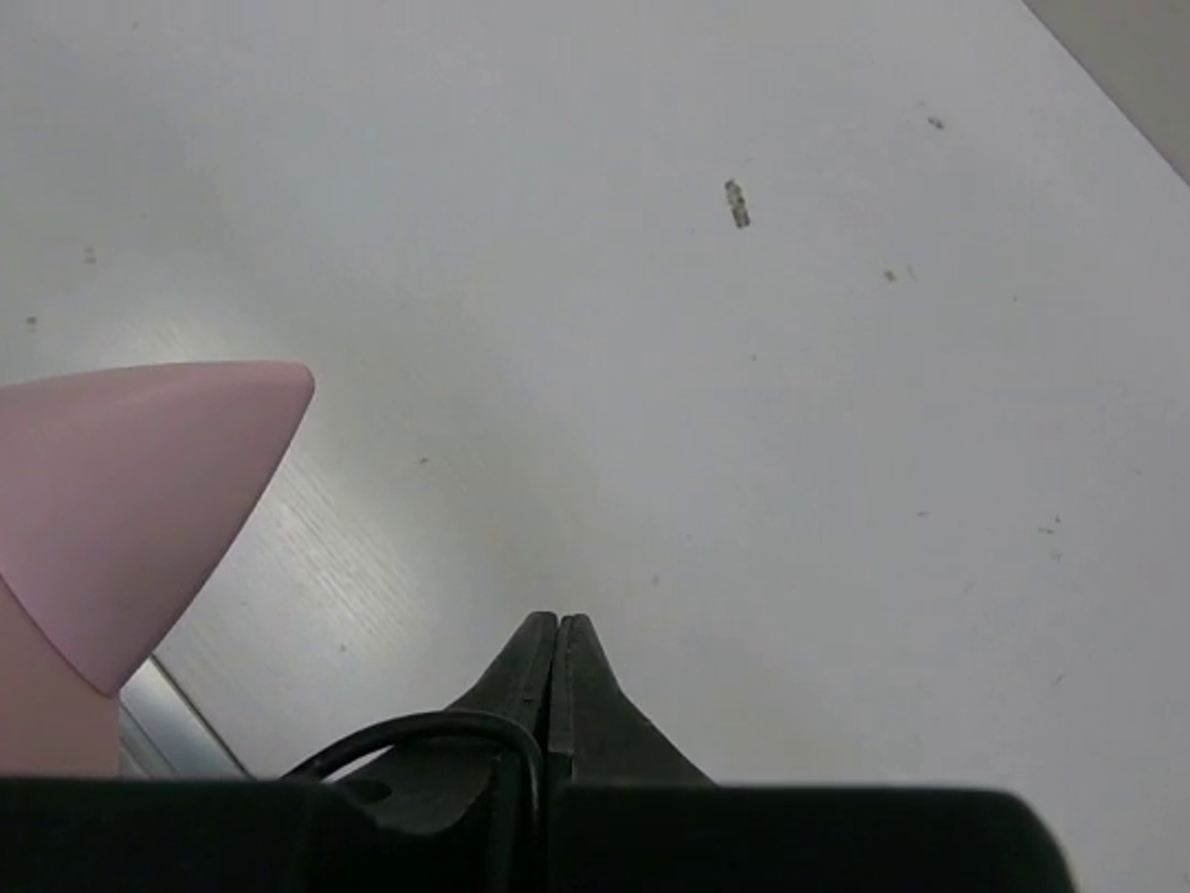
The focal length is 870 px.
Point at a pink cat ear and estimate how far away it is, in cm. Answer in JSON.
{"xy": [111, 484], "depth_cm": 11.4}
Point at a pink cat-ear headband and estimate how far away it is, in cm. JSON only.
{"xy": [67, 506], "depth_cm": 11.2}
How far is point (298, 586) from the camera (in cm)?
38.2
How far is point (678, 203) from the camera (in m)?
0.487
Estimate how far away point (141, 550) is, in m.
0.116
